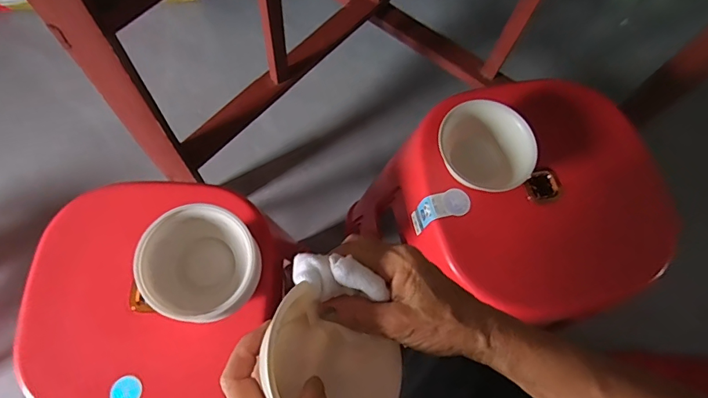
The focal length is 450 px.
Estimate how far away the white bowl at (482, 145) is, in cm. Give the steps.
Edges: (438, 145), (538, 146)
Physical size ≈ 11.2 cm
Size in the image = sqrt((538 - 438)^2 + (146 - 145)^2) = 100 px
Depth = focal length * physical size / size in the image = 450 * 11.2 / 100 = 50.4 cm
